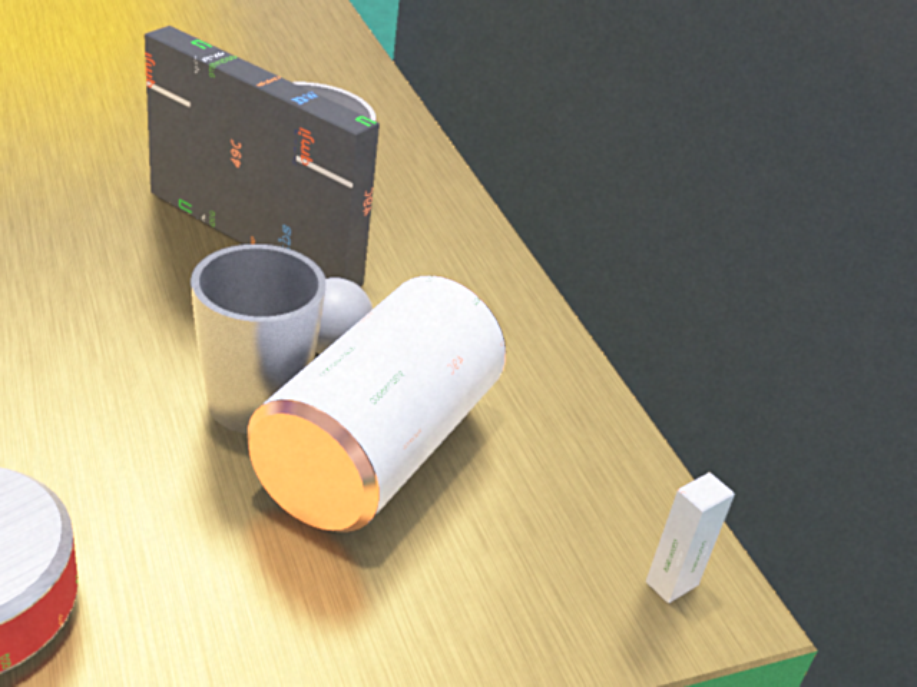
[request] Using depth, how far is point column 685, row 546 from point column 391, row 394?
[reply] 13.6 centimetres
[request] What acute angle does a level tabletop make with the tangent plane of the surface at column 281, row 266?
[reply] 87 degrees
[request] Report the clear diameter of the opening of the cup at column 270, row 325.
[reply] 5.3 centimetres
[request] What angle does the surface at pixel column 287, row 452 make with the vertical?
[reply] 0 degrees
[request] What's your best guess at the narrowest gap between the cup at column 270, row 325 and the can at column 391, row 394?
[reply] 0.5 centimetres
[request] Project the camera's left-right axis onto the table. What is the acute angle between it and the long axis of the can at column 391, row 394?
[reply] 61 degrees
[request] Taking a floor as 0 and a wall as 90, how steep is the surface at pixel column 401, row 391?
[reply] 35 degrees
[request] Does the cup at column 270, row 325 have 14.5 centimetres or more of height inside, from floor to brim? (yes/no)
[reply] no
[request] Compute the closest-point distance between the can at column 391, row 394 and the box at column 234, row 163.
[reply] 5.6 centimetres
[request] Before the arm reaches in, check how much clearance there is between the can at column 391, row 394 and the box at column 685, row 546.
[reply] 10.4 centimetres
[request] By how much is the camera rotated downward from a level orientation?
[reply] 37 degrees
